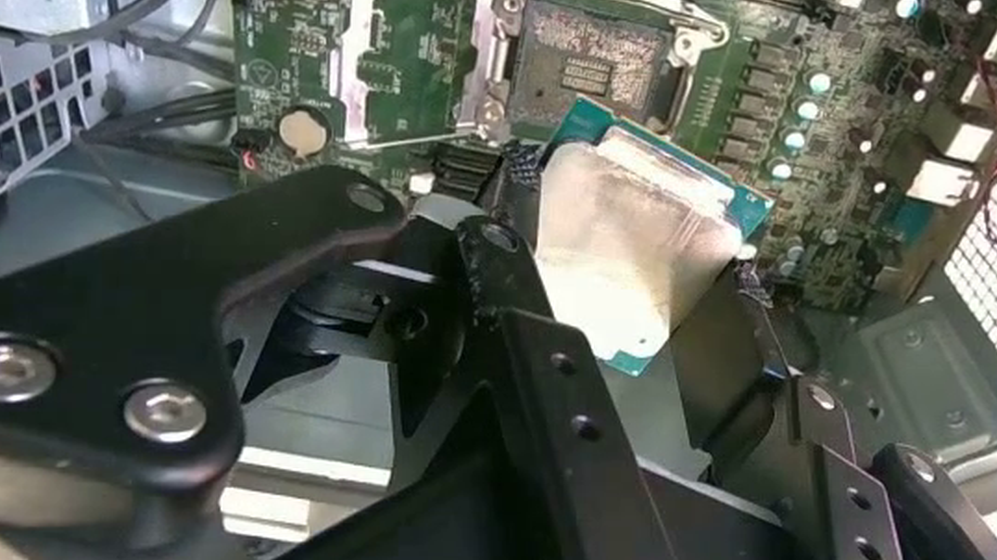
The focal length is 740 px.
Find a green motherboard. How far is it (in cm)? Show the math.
Position in the image: (768, 2)
Edges: (239, 78), (957, 78)
Size in the image = 957 - 239 = 718 px
Real size ≈ 29.5 cm
Depth = focal length × real size / size in the image = 740 × 29.5 / 718 = 30.4 cm
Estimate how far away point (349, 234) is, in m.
0.095
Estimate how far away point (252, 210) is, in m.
0.089
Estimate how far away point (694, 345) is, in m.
0.148
